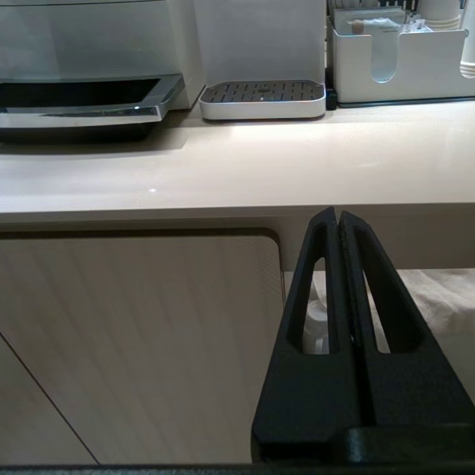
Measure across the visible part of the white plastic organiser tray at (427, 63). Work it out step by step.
Real size ≈ 9.7 cm
Edge pixels: (426, 32), (429, 98)
Apparent size = sqrt((429 - 426)^2 + (98 - 32)^2) = 66 px
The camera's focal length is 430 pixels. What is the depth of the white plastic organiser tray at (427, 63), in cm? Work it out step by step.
Depth = focal length * real size / apparent size = 430 * 9.7 / 66 = 63.2 cm
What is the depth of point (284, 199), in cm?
47.4
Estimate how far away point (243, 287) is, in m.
0.535
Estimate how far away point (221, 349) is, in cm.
61.5
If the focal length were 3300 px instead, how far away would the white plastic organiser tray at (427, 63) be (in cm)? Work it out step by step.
Depth = focal length * real size / apparent size = 3300 * 9.7 / 66 = 485.0 cm
